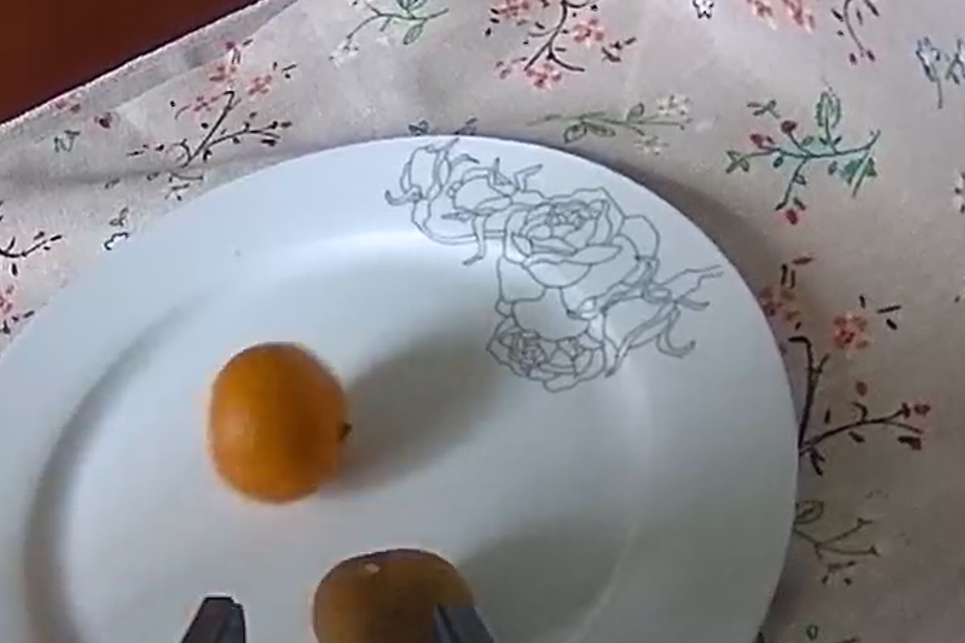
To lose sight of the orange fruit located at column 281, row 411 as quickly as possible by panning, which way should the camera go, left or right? Right
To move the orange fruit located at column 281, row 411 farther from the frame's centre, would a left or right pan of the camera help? Right
